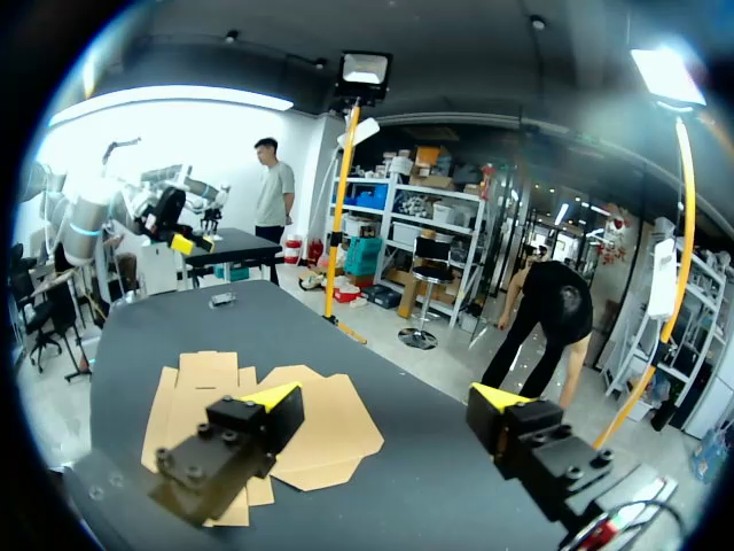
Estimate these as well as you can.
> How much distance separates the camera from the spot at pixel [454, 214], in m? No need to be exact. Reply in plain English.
That's 2.5 m.
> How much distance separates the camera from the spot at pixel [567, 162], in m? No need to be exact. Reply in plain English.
That's 2.2 m.
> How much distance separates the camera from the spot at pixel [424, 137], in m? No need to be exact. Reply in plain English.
That's 2.9 m.
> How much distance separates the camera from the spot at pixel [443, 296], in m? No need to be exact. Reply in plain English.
That's 2.7 m.
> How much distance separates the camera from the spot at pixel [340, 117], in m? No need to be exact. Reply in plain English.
That's 3.0 m.
